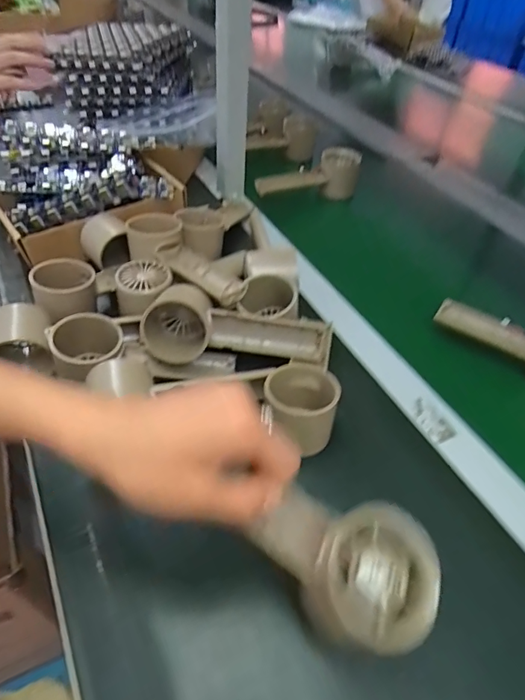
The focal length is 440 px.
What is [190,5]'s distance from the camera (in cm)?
230.0

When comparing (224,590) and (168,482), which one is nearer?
(168,482)

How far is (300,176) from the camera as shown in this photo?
633 millimetres

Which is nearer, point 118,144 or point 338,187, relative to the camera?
point 118,144

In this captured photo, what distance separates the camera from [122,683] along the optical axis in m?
0.360

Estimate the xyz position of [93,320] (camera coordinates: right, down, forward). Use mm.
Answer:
(-149, -26, 385)

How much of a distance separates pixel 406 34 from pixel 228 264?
4.659ft

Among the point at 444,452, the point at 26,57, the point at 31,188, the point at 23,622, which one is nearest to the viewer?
the point at 444,452

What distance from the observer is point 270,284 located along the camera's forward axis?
0.429 metres

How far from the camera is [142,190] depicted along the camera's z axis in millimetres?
518

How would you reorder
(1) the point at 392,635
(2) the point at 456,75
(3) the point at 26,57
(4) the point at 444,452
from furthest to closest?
(2) the point at 456,75 > (3) the point at 26,57 > (4) the point at 444,452 > (1) the point at 392,635

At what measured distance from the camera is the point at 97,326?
388 mm

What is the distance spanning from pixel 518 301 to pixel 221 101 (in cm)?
51.2

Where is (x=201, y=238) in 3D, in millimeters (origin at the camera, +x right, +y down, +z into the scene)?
(-68, -125, 493)

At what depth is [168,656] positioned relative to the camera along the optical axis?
0.379 metres

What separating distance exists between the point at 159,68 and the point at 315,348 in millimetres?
496

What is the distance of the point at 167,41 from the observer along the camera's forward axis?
65.8 cm

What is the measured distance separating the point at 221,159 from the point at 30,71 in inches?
11.77

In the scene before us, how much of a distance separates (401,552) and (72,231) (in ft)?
1.470

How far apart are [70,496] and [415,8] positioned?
2.019m

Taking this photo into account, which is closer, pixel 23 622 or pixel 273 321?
pixel 273 321

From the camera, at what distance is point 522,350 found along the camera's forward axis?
0.427 meters

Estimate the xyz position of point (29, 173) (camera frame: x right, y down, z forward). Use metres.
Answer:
(-0.272, -0.206, 0.511)
